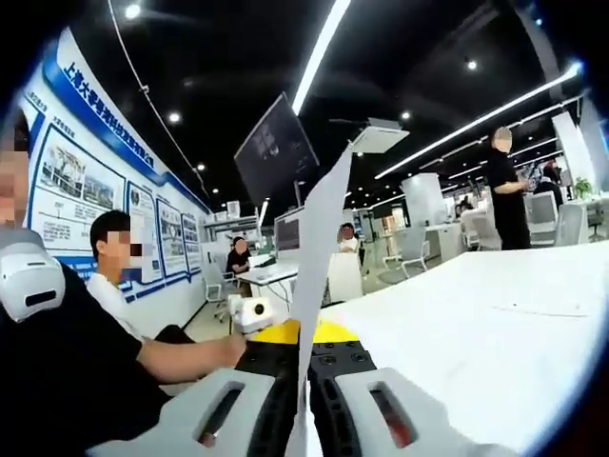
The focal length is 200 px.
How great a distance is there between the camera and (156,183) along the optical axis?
2.12 m

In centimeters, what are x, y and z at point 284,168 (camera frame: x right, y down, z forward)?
(-8.5, -26.7, 82.1)

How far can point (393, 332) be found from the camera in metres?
0.37

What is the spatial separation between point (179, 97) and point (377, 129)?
9.452ft

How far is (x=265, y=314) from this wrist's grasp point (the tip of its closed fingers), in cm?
25.6

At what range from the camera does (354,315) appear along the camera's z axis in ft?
1.72

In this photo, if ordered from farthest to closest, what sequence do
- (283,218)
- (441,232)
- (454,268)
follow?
(441,232) > (283,218) > (454,268)

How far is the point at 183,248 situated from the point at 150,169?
1510 millimetres

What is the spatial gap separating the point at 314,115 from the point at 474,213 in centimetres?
298.1

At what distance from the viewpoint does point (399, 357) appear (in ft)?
0.91

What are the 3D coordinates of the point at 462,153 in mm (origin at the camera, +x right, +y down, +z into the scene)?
(4669, -2281, 4220)

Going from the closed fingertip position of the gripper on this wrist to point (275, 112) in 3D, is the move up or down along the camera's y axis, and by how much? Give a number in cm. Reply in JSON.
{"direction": "up", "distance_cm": 55.1}

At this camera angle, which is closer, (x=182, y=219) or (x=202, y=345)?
(x=202, y=345)

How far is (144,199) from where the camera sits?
1765 millimetres

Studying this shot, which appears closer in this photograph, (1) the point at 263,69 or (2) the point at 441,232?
(1) the point at 263,69

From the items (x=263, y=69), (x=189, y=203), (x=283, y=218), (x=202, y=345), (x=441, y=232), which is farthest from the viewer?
(x=189, y=203)

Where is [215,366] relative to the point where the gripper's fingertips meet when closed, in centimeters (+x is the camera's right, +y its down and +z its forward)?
(-19.9, 22.9, 19.2)

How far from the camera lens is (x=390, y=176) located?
17.516ft

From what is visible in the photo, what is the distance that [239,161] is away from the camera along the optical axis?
3.587 ft

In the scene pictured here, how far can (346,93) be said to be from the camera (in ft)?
7.51

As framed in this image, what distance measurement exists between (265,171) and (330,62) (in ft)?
6.27

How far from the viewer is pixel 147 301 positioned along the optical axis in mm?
1482

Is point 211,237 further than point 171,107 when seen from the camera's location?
Yes

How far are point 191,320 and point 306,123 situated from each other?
3.69 meters

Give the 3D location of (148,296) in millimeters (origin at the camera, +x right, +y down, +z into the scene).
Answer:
(-1643, 692, 1553)

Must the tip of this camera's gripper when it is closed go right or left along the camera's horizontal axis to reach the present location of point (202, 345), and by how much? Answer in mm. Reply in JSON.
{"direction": "left", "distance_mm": 239}

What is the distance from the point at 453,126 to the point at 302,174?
4327mm
